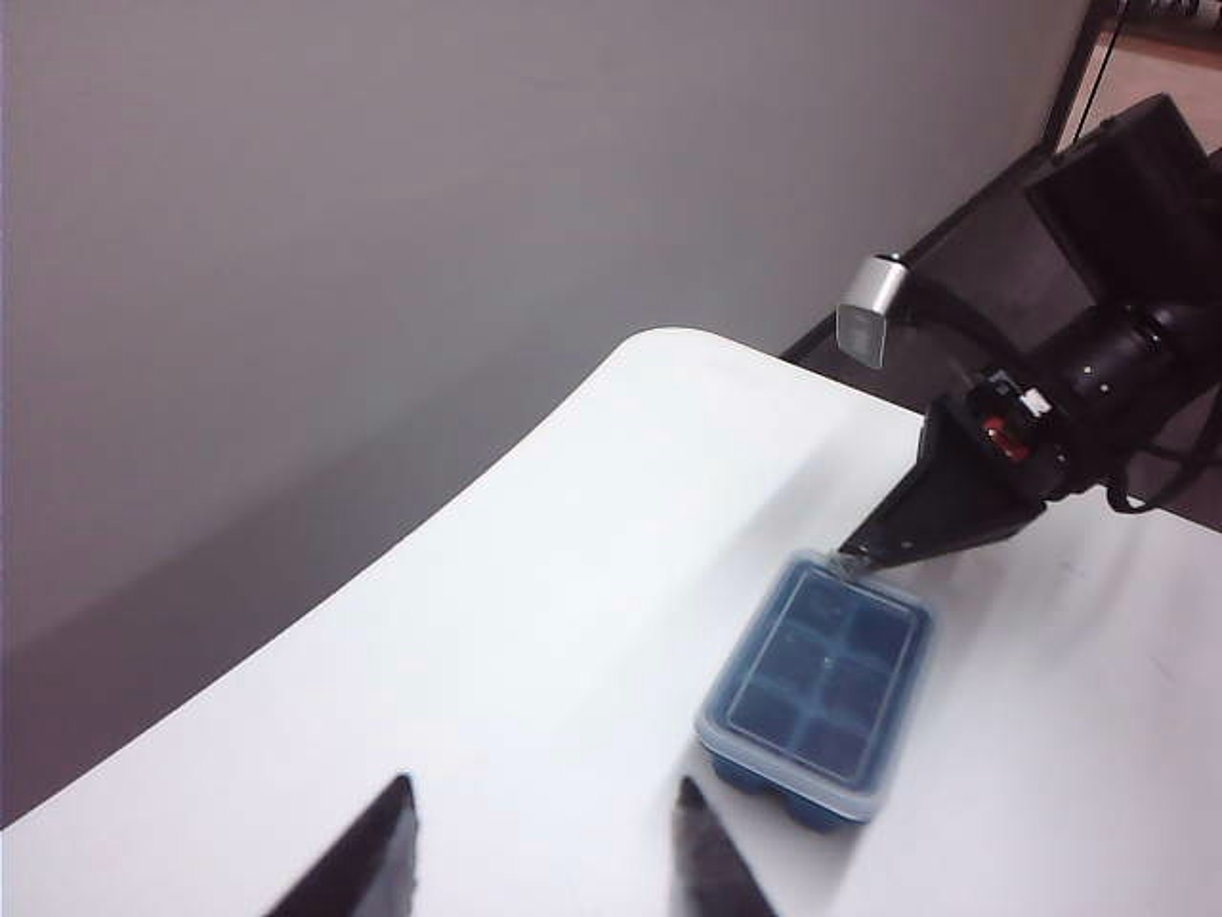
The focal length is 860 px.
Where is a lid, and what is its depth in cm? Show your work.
Location: (823, 660)
Endpoints: (737, 643), (899, 730)
Size in the image = √((899 − 737)² + (730 − 643)²) = 184 px
True size ≈ 6.6 cm
Distance = focal length × true size / size in the image = 860 × 6.6 / 184 = 30.8 cm
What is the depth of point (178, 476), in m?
0.71
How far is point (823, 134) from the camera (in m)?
1.50
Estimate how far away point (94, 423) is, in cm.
62.7
